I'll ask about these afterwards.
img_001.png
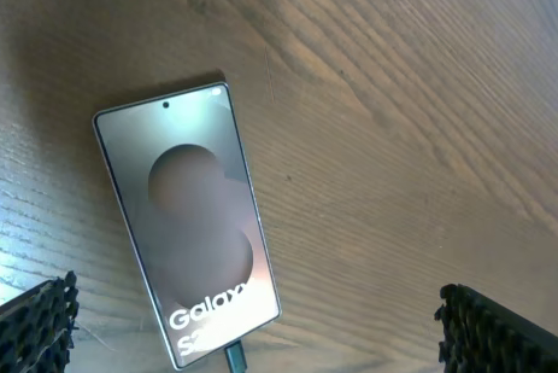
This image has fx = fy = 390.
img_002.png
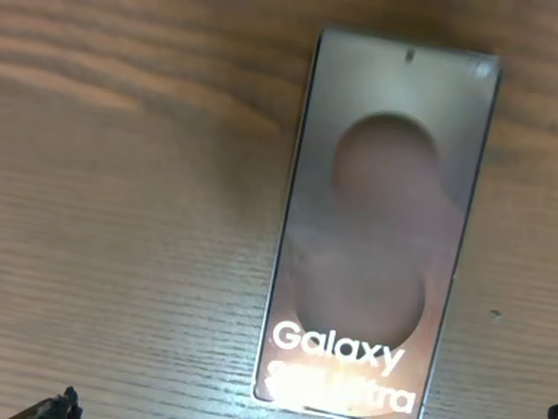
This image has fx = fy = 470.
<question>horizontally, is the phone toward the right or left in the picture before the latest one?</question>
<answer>left</answer>
